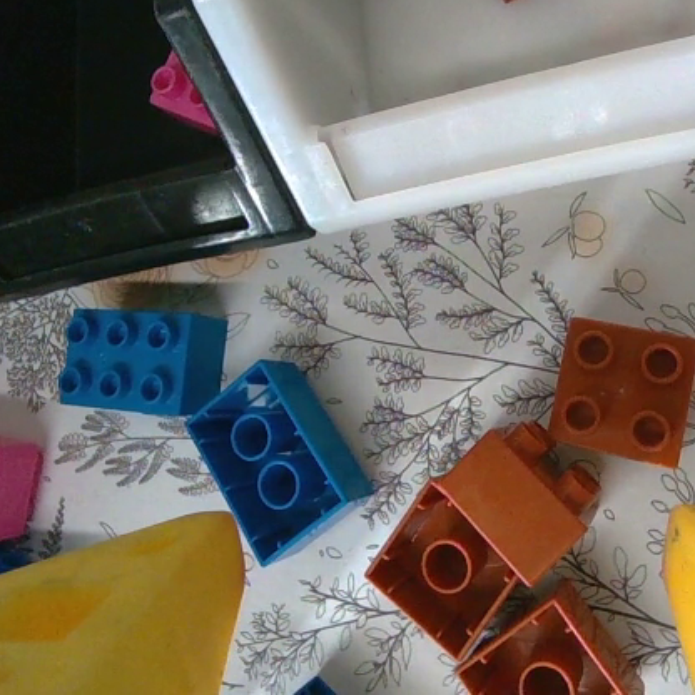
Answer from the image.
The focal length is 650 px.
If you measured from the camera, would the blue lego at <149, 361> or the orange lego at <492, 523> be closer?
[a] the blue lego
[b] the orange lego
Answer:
b
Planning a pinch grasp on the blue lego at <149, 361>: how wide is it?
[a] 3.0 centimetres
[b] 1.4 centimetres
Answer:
a
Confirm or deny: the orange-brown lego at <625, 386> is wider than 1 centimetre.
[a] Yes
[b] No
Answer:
a
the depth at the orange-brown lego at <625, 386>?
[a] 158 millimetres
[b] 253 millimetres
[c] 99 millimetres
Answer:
a
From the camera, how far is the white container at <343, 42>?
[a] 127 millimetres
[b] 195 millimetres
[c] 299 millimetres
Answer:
b
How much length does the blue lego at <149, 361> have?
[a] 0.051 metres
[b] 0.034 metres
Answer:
a
